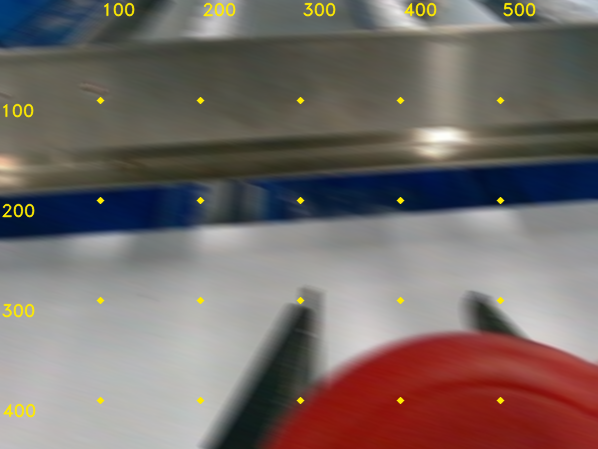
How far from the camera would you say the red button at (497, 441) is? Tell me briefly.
Close to 7.0 centimetres.
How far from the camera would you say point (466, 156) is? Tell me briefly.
38.0 centimetres from the camera.
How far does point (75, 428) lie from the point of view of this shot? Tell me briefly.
It's 35.2 centimetres away.
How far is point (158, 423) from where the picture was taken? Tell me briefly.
Maybe 35.1 centimetres.
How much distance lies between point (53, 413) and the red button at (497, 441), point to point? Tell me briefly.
35.1 centimetres
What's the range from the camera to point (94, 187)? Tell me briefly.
38.8 centimetres, roughly.
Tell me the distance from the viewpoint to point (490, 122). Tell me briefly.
About 36.0 centimetres from the camera.
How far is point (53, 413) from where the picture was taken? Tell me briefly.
The depth is 36.0 centimetres.
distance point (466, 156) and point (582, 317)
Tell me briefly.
That's roughly 14.2 centimetres.
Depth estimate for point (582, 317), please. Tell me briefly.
Depth: 38.4 centimetres.
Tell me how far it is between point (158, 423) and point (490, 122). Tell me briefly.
Roughly 28.4 centimetres.
